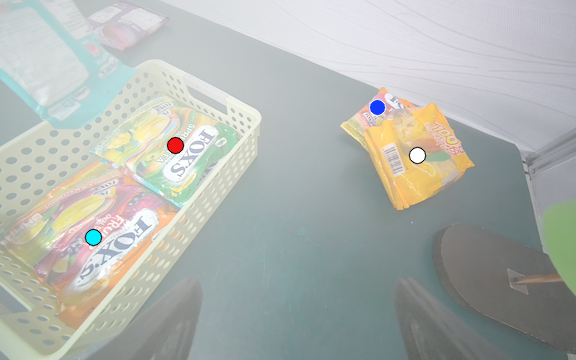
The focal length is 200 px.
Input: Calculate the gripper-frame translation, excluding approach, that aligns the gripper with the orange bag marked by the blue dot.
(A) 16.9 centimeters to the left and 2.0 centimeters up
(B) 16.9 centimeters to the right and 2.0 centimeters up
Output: (B) 16.9 centimeters to the right and 2.0 centimeters up
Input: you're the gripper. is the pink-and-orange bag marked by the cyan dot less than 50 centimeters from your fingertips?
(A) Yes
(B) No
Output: (A) Yes
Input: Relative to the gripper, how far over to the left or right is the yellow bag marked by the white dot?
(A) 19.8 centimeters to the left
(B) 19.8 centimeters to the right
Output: (B) 19.8 centimeters to the right
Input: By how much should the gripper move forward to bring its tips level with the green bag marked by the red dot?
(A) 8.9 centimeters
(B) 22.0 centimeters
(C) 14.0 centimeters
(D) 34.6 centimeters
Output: (B) 22.0 centimeters
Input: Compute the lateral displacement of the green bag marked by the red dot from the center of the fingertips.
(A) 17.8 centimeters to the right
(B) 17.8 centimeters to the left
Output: (B) 17.8 centimeters to the left
